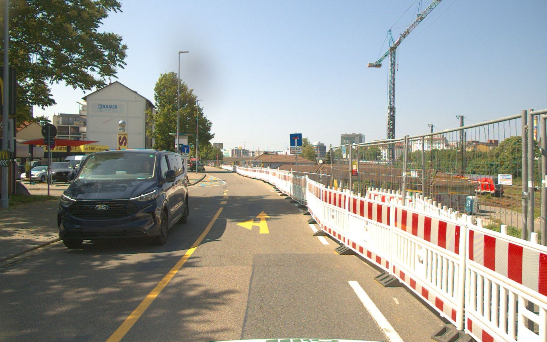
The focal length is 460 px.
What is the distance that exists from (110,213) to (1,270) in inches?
80.4

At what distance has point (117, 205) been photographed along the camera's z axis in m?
8.95

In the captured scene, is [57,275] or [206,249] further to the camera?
[206,249]

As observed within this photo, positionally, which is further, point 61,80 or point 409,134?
point 61,80

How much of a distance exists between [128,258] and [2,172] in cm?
874

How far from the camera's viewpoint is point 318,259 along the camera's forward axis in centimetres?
782

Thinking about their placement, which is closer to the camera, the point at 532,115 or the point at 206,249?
the point at 532,115

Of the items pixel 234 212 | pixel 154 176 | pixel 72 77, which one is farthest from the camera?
pixel 72 77

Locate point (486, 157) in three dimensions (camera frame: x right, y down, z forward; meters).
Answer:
(2.15, -0.11, 4.74)

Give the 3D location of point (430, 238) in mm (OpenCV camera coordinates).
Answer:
(1679, 732, 5062)

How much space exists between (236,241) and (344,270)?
324cm

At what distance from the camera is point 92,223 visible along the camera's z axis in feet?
28.6

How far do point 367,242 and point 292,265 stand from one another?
1268 millimetres

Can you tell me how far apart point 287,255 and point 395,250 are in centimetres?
236

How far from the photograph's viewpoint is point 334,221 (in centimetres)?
938

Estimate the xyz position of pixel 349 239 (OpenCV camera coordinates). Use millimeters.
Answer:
(1304, 1239, 8399)

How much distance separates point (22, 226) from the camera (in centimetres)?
1115

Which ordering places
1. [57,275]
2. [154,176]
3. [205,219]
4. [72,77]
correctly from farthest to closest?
[72,77] > [205,219] > [154,176] > [57,275]

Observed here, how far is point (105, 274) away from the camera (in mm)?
6747

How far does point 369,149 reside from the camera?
9.60 meters

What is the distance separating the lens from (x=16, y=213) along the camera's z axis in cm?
1363

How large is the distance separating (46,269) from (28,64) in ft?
44.0

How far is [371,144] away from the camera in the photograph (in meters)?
9.40
